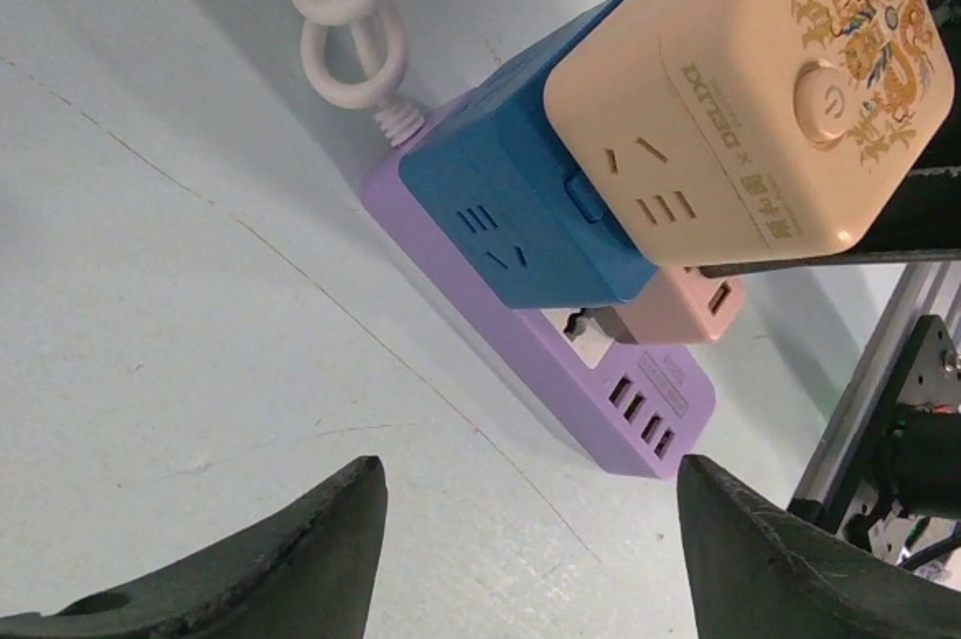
To slide the purple power strip away from the centre of the photo, which side of it should I push, left or right? -> left
If y coordinates were measured upward from the bottom edge of the photo, which of the purple power strip or the beige cube adapter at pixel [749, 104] would have the smaller y? -> the purple power strip
To set a cup down right next to the purple power strip, which side of the image should it go on, left or right? -> right
